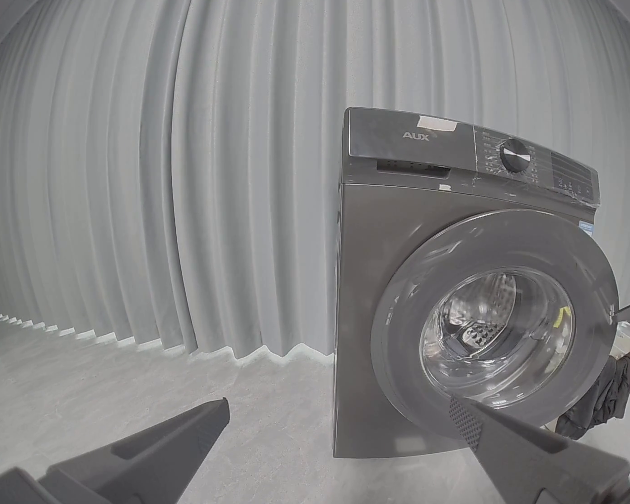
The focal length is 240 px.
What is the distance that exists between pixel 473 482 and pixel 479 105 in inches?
51.43

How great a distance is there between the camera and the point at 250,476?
461 mm

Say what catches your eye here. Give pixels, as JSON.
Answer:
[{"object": "dark garment", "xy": [604, 393]}]

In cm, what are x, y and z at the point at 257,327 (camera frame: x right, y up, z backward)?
(-26.9, -34.2, -104.3)

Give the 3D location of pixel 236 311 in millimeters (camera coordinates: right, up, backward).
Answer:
(-344, -250, -976)

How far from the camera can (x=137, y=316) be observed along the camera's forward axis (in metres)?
1.01

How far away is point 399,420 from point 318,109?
3.326 ft

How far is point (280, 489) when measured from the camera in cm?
42.7

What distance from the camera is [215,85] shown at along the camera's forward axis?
0.78 meters

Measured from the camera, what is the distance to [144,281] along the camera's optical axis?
0.99m

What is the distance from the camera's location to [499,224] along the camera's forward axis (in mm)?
333

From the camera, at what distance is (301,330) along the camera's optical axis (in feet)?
3.36

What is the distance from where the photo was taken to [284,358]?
101.8 centimetres

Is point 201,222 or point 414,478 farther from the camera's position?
point 201,222

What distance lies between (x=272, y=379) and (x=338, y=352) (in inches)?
23.20

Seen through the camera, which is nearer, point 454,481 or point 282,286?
point 454,481

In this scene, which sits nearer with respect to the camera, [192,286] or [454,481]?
[454,481]

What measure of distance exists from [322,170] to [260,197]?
0.25m
